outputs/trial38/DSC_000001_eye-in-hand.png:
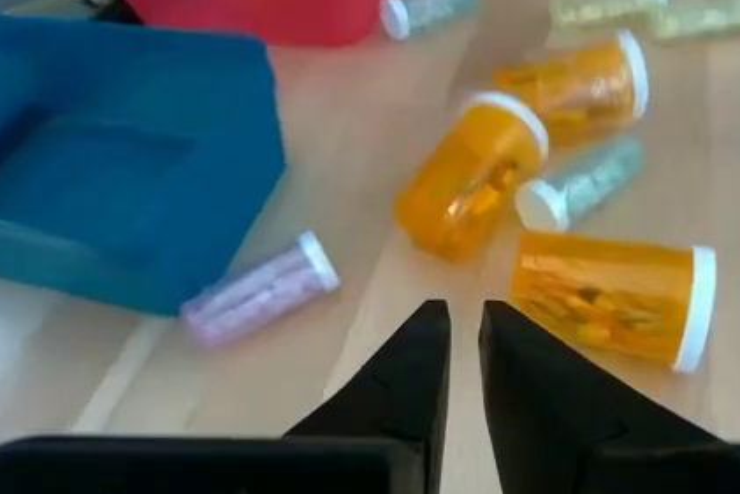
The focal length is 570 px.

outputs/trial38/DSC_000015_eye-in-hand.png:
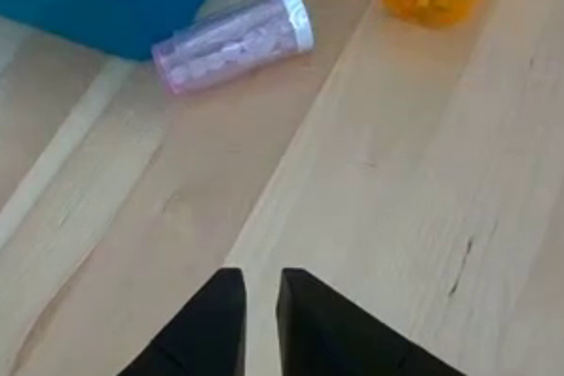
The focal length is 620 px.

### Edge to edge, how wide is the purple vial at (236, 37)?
0.024 meters

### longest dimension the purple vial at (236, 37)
0.062 meters

